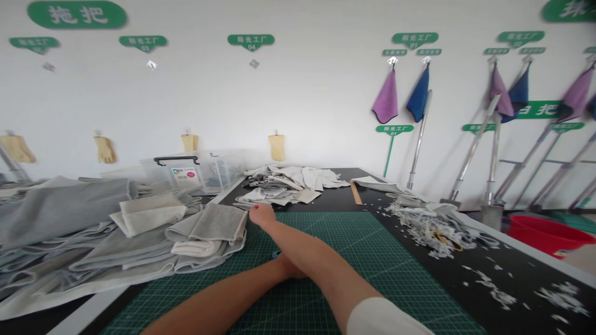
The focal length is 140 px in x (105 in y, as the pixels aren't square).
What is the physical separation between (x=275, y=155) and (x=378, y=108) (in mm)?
991

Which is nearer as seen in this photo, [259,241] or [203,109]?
[259,241]

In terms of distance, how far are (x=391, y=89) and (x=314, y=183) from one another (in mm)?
1134

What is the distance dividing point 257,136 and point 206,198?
73.7 centimetres

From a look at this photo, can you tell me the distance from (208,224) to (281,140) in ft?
3.29

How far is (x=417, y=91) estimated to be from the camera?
1090mm

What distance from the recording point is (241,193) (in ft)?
2.98

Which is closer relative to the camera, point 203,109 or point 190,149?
point 203,109

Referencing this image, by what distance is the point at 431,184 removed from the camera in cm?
147.3

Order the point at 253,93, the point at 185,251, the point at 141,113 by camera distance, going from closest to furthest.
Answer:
the point at 185,251
the point at 253,93
the point at 141,113

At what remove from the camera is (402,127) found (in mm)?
1256

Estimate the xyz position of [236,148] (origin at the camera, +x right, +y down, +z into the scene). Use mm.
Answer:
(-497, -197, 1220)

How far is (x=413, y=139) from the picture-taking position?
1.30 meters

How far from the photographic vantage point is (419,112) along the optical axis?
116.4cm

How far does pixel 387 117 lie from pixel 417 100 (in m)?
0.26

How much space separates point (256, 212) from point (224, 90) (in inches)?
47.41

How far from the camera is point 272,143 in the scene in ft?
4.16

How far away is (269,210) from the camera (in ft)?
1.45

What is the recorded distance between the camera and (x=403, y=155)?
1.36m

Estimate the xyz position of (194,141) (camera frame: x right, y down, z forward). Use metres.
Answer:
(-0.893, -0.296, 1.276)

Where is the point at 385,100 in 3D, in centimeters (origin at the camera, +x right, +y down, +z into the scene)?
(70.9, -69.2, 112.2)

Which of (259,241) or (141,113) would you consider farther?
(141,113)

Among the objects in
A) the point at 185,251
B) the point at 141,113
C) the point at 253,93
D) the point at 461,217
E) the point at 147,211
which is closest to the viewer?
the point at 185,251
